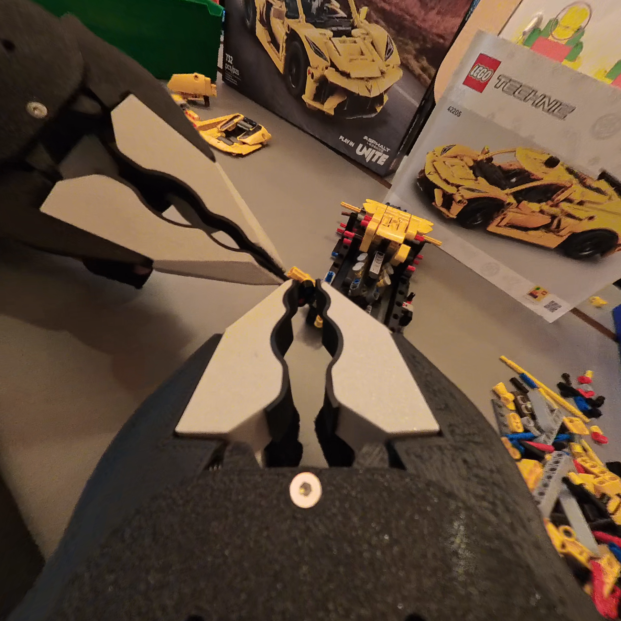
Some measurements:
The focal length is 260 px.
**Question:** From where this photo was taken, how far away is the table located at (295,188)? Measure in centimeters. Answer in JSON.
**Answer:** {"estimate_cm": 35.9}

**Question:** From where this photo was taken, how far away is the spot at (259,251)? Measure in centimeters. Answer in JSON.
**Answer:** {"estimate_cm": 13.6}

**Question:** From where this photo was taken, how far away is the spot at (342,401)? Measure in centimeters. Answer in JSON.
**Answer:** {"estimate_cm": 7.1}

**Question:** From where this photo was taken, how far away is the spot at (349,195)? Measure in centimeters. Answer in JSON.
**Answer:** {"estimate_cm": 38.7}

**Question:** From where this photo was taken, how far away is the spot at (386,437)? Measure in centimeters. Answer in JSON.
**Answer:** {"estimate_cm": 6.3}

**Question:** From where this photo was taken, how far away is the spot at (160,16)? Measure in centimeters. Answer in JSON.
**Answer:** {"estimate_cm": 38.9}

